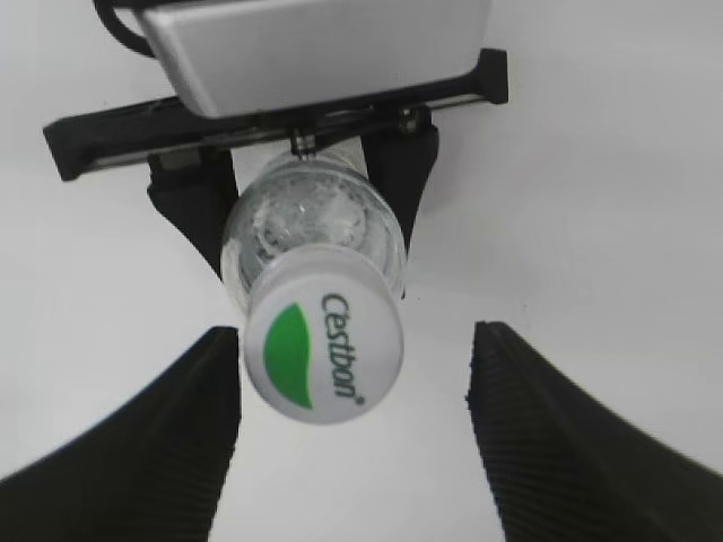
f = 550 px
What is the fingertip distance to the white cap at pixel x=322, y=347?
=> 1.8 cm.
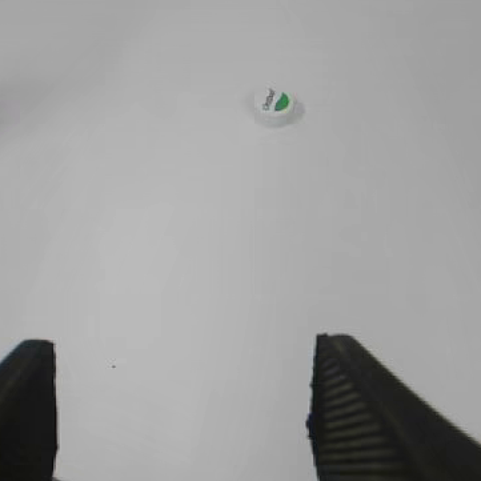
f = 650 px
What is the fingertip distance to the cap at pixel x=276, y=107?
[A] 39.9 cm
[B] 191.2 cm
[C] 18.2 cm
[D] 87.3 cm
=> A
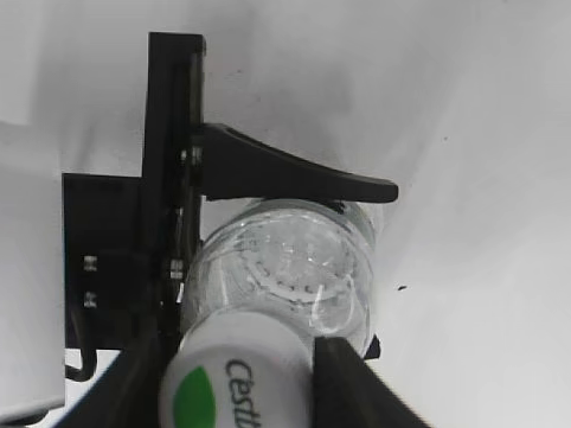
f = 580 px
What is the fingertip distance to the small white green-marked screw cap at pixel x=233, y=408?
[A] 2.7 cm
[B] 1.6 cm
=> B
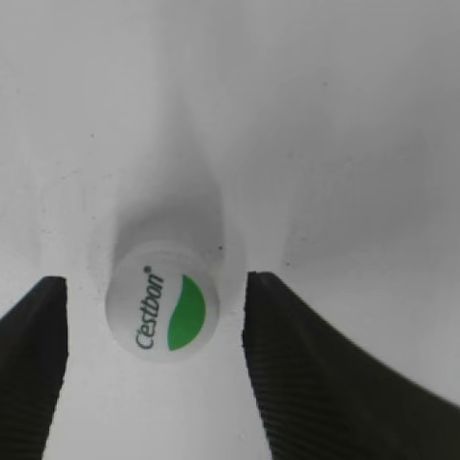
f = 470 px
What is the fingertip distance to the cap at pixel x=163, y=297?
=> 0.4 cm.
